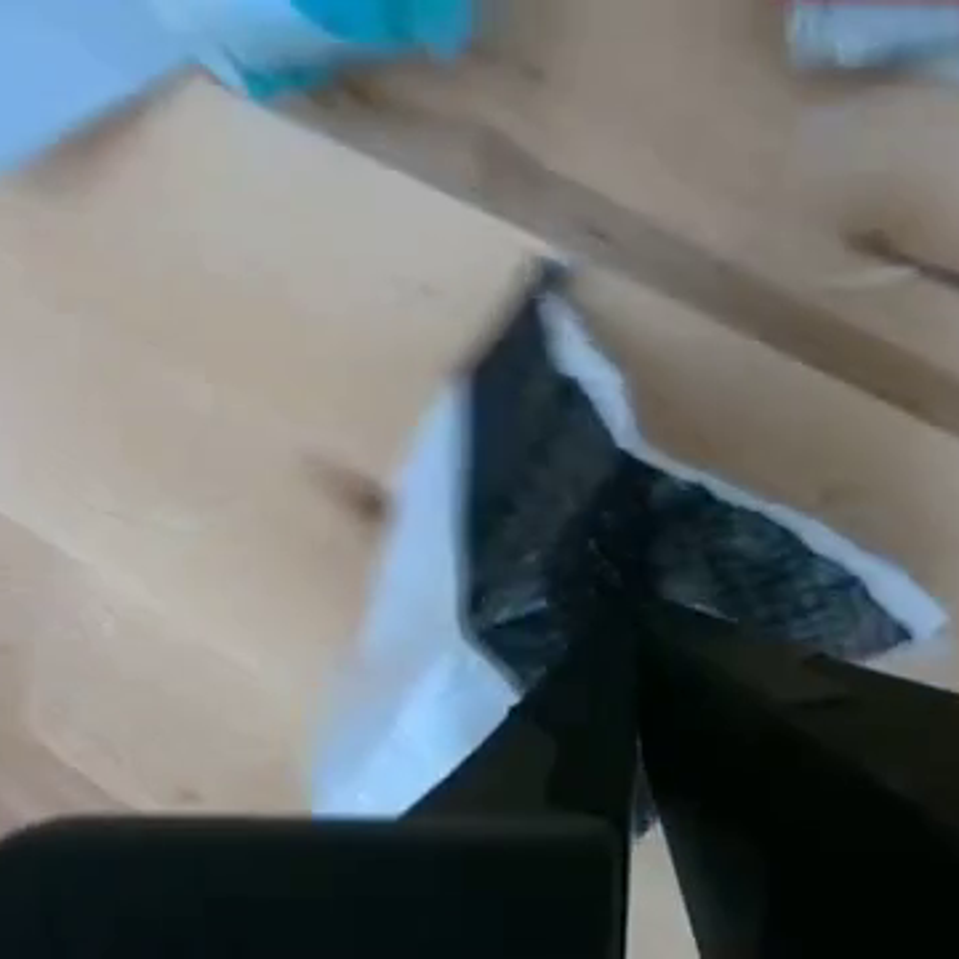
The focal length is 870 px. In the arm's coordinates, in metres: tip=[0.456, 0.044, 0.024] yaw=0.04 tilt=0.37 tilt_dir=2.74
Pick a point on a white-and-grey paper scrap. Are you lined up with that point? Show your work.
White-and-grey paper scrap: pixel (491, 574)
Going straight down, the gripper lands at: (670, 579)
Gap right in the picture ≈ -0.021 m
Gap up in the picture ≈ 0.005 m
Picture right, in the arm's axes = (cos(yaw), sin(yaw)) = (cos(0.04), sin(0.04)) = (0.999, 0.040)
Picture up, in the arm's axes = (-sin(yaw), cos(yaw)) = (-0.040, 0.999)
Move = gap right × picture right + gap up × picture up = -0.021 × (0.999, 0.040) + 0.005 × (-0.040, 0.999) = (-0.021, 0.004) m
Goal = tip + move = (0.456, 0.044) + (-0.021, 0.004) = (0.435, 0.048) m
Length of the move = √((-0.021)² + 0.004²) = 0.021 m
Lined up (within 0.02 m)? 0.021 ≥ 0.02, so no
